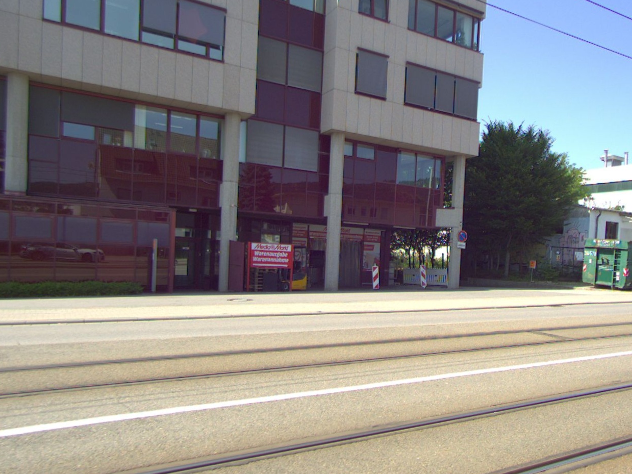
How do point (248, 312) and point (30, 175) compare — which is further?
point (30, 175)

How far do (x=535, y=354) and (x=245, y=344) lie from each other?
394cm

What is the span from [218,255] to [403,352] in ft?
50.9

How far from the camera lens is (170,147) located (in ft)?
83.4

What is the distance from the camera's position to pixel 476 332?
8359mm

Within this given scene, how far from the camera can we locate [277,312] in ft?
39.2

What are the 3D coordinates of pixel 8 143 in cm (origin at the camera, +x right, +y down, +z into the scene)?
(-1033, -299, 1793)

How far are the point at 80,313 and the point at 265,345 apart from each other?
235 inches

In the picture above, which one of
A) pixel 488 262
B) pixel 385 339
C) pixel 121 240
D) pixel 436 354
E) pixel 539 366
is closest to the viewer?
pixel 539 366

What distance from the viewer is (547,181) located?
28.0 m

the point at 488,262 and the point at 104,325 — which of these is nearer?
the point at 104,325

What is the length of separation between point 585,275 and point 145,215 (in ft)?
70.7

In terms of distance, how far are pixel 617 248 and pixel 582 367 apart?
2150cm

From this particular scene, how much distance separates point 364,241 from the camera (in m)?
30.9

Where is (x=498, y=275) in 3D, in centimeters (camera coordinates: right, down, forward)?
(1145, 232, 3066)

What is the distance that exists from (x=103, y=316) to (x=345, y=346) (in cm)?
600

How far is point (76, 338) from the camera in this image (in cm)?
700

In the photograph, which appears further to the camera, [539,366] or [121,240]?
[121,240]

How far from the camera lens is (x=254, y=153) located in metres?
22.5

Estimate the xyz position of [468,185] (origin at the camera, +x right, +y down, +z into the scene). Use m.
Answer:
(9.39, -3.05, 30.48)

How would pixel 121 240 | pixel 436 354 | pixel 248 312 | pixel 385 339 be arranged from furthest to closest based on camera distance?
pixel 121 240 > pixel 248 312 > pixel 385 339 > pixel 436 354

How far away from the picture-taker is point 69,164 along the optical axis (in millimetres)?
19445

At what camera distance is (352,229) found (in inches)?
1200
